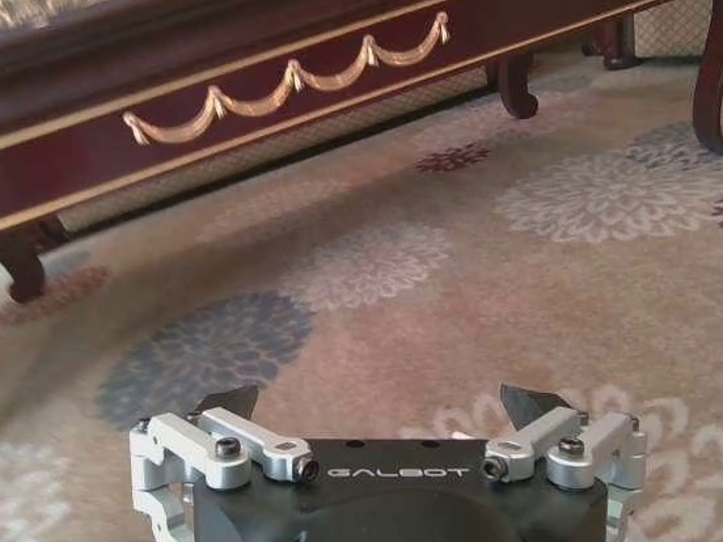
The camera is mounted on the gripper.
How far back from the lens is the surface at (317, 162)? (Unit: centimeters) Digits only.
179.8
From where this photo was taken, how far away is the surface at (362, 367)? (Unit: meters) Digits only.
0.702
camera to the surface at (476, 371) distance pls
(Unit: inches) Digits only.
24.9
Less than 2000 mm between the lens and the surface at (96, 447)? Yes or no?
Yes
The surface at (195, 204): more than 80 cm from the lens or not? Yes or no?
Yes
